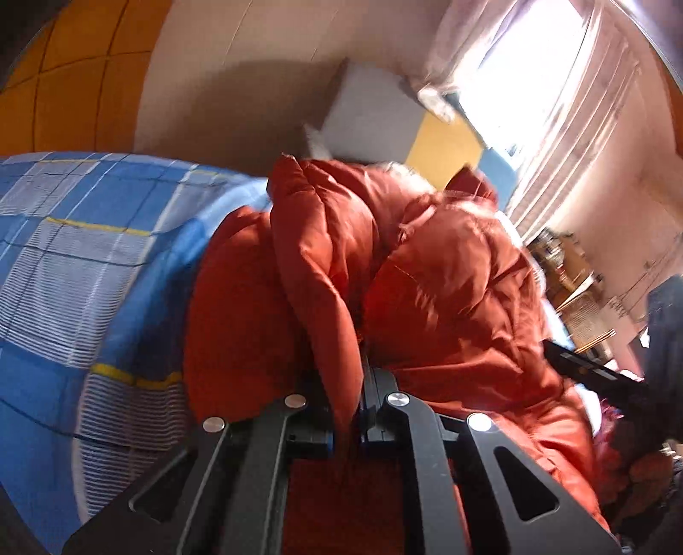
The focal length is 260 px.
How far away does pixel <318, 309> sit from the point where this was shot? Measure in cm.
9.6 cm

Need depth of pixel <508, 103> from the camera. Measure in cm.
105.0 cm

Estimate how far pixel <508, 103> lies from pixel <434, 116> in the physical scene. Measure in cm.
75.5 cm

